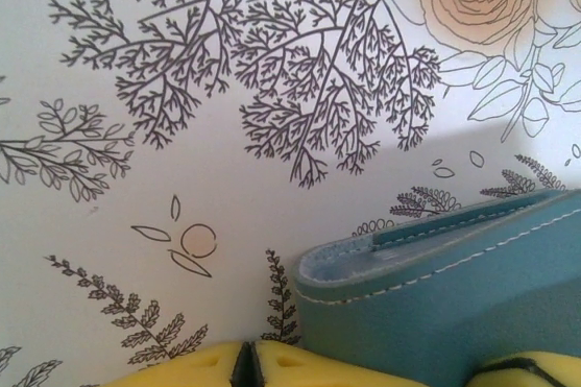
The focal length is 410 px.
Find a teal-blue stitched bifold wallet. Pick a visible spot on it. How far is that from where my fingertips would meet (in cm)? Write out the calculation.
Where the fingertips would meet: pixel (258, 355), depth ~ 9.4 cm
Teal-blue stitched bifold wallet: pixel (431, 297), depth ~ 7.5 cm
Ahead = object depth - fingertip depth = 7.5 - 9.4 = -1.9 cm
Right of the fingertips ~ 3.2 cm
Down from the fingertips ~ -1.8 cm
Straight-line distance = sqrt(ahead**2 + right**2 + down**2) = sqrt((-1.9)**2 + 3.2**2 + (-1.8)**2) = 4.1 cm
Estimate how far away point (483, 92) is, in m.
0.098
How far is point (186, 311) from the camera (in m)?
0.086
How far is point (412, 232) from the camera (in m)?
0.096
